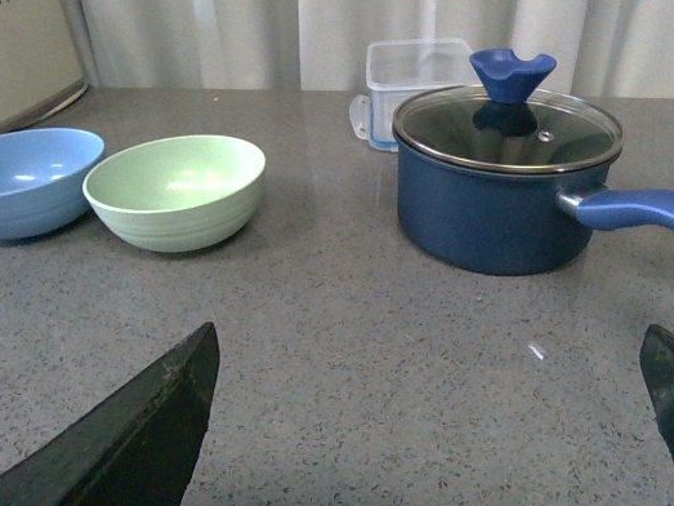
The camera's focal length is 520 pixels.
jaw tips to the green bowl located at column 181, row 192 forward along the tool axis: 330 millimetres
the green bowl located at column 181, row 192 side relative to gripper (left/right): left
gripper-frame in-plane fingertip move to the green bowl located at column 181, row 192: left: 184 millimetres, down: 136 millimetres
